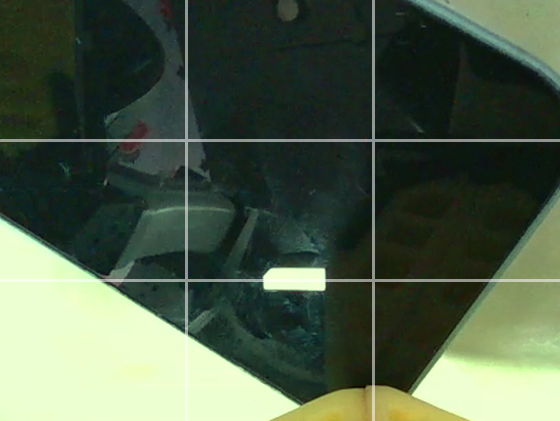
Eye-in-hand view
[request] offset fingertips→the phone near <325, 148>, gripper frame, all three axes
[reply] 7 mm left, 43 mm up, 16 mm forward
